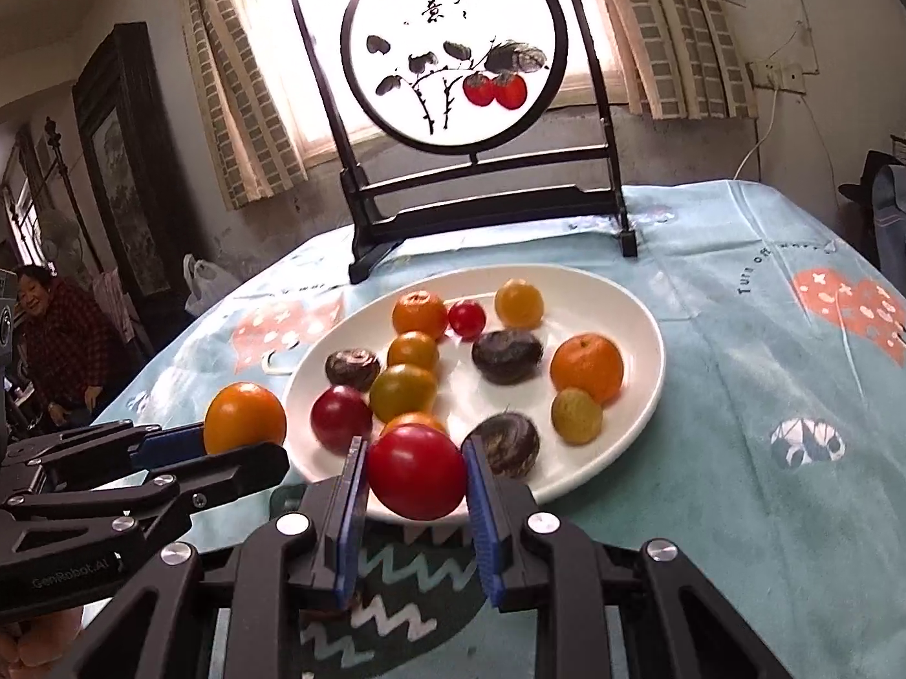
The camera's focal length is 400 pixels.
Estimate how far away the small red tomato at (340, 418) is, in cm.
24.7
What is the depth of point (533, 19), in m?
0.31
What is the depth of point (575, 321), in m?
0.29
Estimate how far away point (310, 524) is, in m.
0.08
